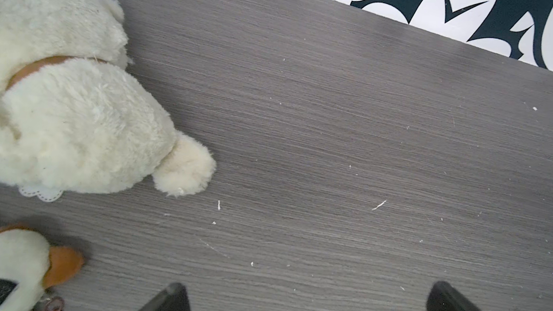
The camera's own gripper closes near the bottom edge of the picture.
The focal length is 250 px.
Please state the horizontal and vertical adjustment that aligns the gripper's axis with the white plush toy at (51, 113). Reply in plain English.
To line the gripper up with the white plush toy at (51, 113) in its own frame, it should move 17.8 cm to the left and 3.2 cm up.

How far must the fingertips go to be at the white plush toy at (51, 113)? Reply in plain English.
The Euclidean distance from the gripper fingertips to the white plush toy at (51, 113) is 21.3 cm.

